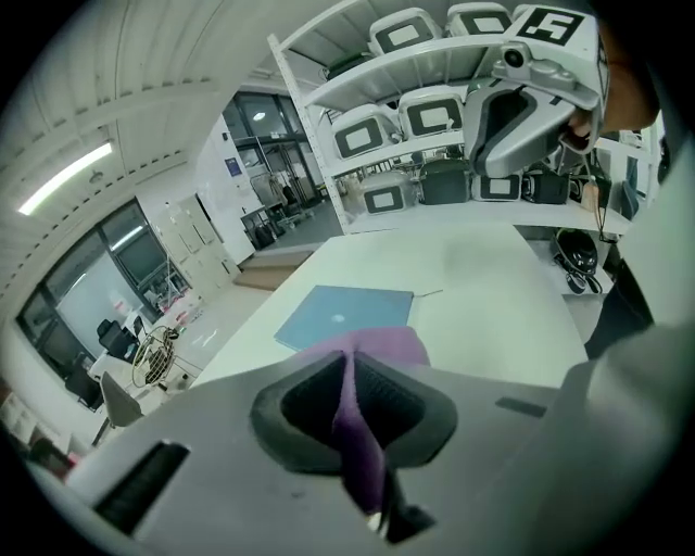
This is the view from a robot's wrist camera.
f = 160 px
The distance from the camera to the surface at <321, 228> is 2.8 m.
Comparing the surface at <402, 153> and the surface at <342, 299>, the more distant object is the surface at <402, 153>.
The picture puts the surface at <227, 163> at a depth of 2.7 m.
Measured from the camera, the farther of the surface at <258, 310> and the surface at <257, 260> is the surface at <257, 260>.
